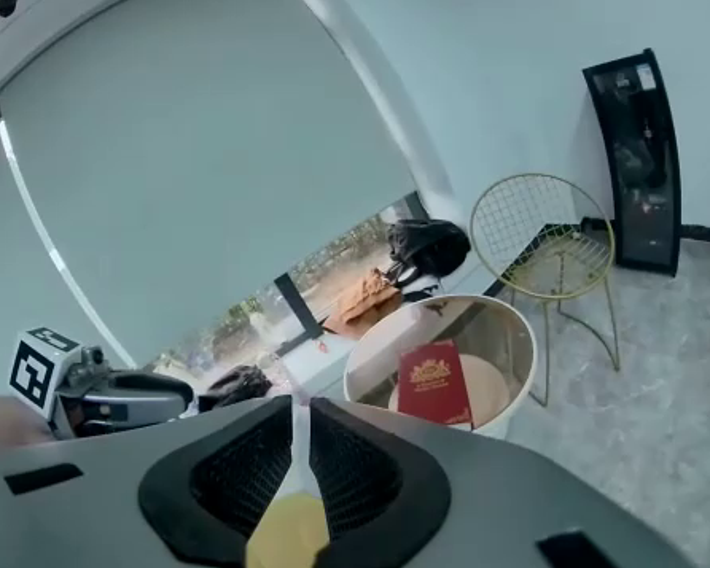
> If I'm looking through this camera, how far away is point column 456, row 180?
Roughly 118.6 centimetres
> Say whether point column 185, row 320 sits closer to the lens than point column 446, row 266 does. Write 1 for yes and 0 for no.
1
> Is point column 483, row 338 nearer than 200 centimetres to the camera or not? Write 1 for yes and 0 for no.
1
